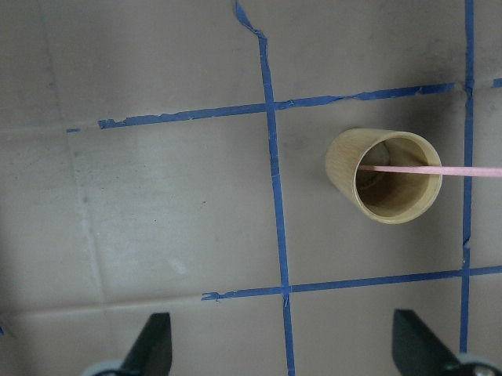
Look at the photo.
how far in front of the tool tip is the pale pink chopstick, along the approach
Answer:
approx. 16.7 cm
What left-right shift would put the TCP in line with the pale pink chopstick?
Answer:
right: 14.6 cm
Check whether the tan wooden cup sits less than 50 cm away from the jaw tips.
Answer:
yes
For the tool to point directly at the pale pink chopstick, does it move up or down in the camera picture?
Answer:
up
